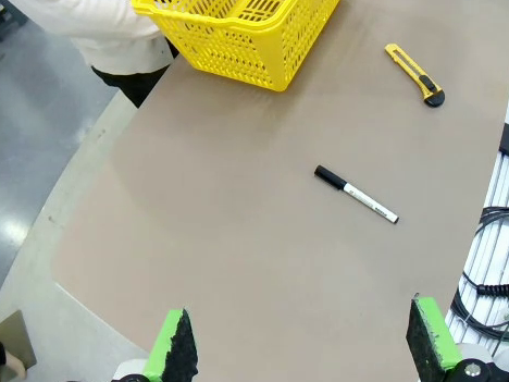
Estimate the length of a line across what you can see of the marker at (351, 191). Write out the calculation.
Actual size ~ 13.7 cm
Endpoints: (316, 168), (397, 221)
Apparent size = sqrt((397 - 316)**2 + (221 - 168)**2) = 97 px
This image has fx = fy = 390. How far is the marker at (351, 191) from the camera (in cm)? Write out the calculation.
Distance = focal length * actual size / apparent size = 390 * 13.7 / 97 = 55.1 cm
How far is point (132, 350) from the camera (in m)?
1.37
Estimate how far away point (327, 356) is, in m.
0.47
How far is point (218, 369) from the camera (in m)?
0.48
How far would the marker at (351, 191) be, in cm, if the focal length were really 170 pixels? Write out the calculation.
Distance = focal length * actual size / apparent size = 170 * 13.7 / 97 = 24.0 cm
